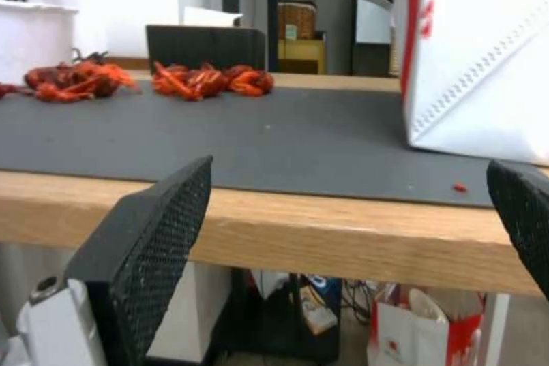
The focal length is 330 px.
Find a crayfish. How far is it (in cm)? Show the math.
Location: (204, 82)
Edge pixels: (152, 80), (273, 83)
Apparent span = √((273 - 152)² + (83 - 80)²) = 121 px
Real span ≈ 17.9 cm
Distance = focal length × real span / apparent span = 330 × 17.9 / 121 = 48.8 cm
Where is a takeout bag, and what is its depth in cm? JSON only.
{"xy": [520, 2], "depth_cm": 24.2}
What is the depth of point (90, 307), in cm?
6.6
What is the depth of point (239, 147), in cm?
27.6
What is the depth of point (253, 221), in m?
0.173
